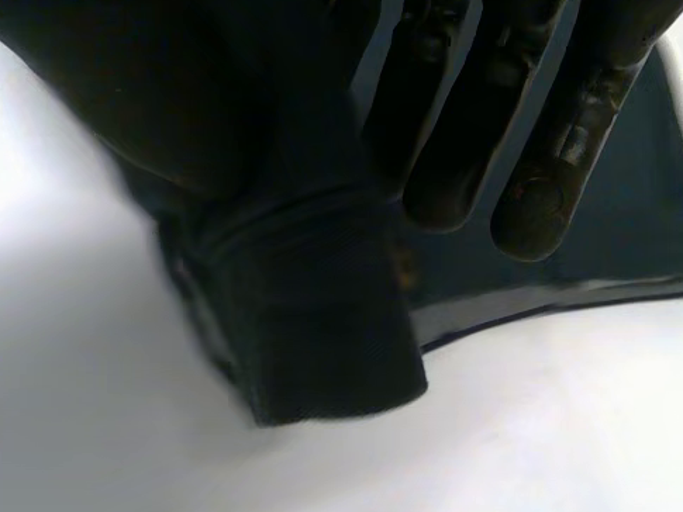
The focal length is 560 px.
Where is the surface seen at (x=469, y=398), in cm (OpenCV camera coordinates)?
(5.3, 5.9, 22.9)

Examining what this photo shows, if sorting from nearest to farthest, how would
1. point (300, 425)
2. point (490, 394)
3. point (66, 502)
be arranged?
point (66, 502) → point (300, 425) → point (490, 394)

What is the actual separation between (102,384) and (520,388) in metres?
0.169

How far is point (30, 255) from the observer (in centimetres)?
17.5

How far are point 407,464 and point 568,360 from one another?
0.339ft

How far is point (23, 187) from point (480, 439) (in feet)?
0.630

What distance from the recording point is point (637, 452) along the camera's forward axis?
26.4 centimetres

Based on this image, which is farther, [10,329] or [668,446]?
[668,446]

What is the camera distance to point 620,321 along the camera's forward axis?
0.943 feet

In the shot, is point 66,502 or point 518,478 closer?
point 66,502

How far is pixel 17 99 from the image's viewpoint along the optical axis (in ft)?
0.611

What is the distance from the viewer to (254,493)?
7.15 inches

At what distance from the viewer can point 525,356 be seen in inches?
9.85

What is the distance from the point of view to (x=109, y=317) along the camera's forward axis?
178mm

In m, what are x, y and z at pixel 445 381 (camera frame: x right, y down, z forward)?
(0.043, 0.051, 0.226)

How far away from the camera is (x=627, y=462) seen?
0.851ft

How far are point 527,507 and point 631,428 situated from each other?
0.080 meters

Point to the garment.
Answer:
[323, 334]
